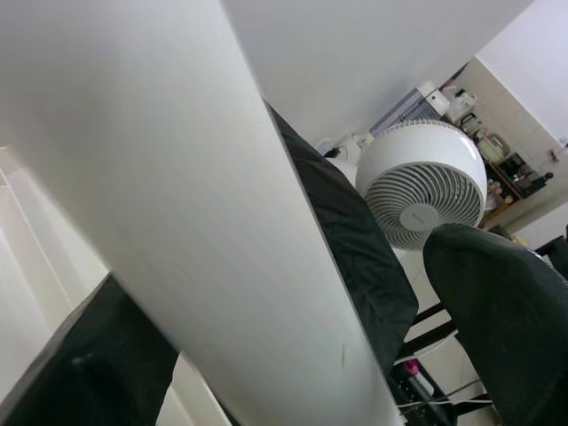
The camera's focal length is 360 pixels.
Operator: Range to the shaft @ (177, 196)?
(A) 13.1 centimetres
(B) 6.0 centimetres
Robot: B
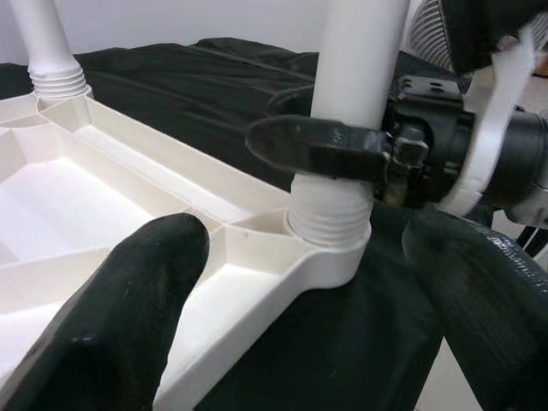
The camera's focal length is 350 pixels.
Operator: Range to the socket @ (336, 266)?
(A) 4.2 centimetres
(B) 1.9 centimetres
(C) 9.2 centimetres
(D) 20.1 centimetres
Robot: D
